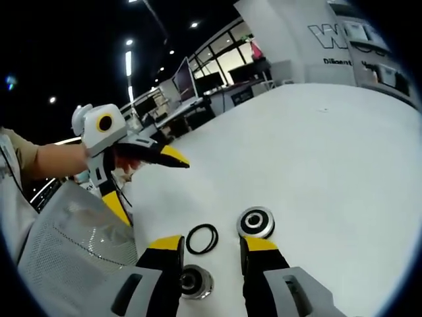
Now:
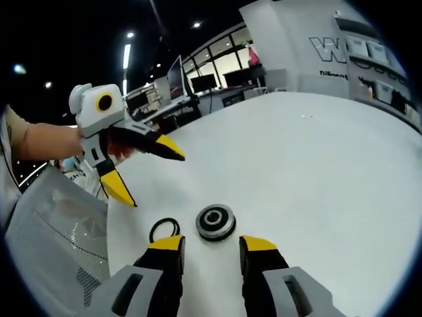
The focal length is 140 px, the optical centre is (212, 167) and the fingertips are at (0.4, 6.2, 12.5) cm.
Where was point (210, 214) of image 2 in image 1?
[250, 217]
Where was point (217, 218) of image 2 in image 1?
[257, 221]
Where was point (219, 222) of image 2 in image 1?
[259, 224]
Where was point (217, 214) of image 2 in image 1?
[257, 217]
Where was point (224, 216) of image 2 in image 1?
[264, 218]
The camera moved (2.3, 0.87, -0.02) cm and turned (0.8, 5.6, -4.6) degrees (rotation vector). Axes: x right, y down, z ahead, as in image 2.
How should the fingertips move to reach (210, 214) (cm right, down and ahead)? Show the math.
In image 1: (250, 217)
Lens distortion: too large to triangulate
Depth: about 14.4 cm
Right of the camera: about -0.2 cm
Down from the camera: about 5.0 cm
Offset = (right, down, depth) - fingertips = (-0.2, 5.0, 14.4) - (0.4, 6.2, 12.5) = (-0.6, -1.2, 1.9) cm
Would the fingertips close on that exact spot? no
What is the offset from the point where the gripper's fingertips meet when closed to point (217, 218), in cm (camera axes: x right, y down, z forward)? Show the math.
In image 1: (257, 221)
Lens distortion: too large to triangulate
Depth: about 13.8 cm
Right of the camera: about 0.5 cm
Down from the camera: about 5.3 cm
Offset = (right, down, depth) - fingertips = (0.5, 5.3, 13.8) - (0.4, 6.2, 12.5) = (0.1, -0.9, 1.3) cm
Would the fingertips close on that exact spot? maybe
